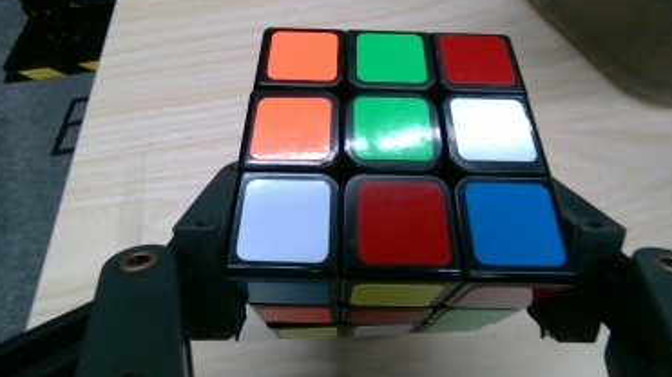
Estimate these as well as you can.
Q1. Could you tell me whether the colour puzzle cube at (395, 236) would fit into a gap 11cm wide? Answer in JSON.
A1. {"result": true}

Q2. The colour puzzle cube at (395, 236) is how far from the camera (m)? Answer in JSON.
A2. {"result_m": 0.065}

